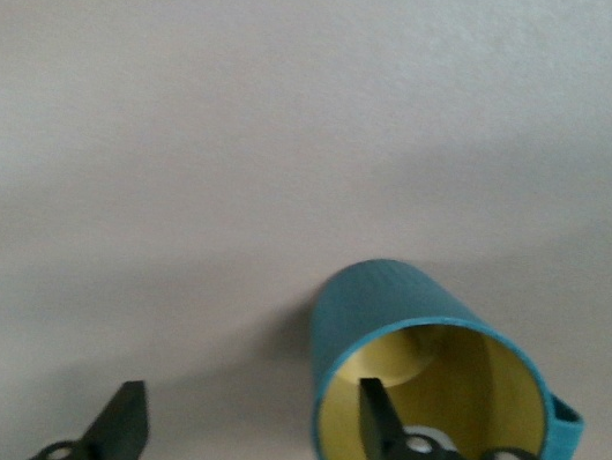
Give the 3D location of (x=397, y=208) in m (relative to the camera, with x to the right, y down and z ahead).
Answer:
(0.047, -0.011, 0.231)

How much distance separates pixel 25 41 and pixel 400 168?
0.636 ft

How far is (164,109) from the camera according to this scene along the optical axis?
0.720ft

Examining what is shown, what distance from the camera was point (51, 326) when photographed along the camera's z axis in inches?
9.09

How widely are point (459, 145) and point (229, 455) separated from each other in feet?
0.69

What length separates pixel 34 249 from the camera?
224 mm

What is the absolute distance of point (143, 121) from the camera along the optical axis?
0.721 ft

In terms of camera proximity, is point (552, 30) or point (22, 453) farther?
point (22, 453)

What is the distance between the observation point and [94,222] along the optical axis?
0.734 feet

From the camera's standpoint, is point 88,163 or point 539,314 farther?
point 539,314

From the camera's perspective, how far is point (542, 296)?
9.49 inches

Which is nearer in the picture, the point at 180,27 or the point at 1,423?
the point at 180,27

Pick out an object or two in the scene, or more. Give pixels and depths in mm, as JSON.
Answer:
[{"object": "teal cup", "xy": [397, 319], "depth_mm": 151}]

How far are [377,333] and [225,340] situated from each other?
0.11 m

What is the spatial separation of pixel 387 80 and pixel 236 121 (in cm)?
7.7

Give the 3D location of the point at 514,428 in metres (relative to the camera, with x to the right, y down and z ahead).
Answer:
(0.077, 0.073, 0.167)

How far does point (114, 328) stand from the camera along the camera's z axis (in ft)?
0.77

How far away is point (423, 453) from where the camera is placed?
0.11 m
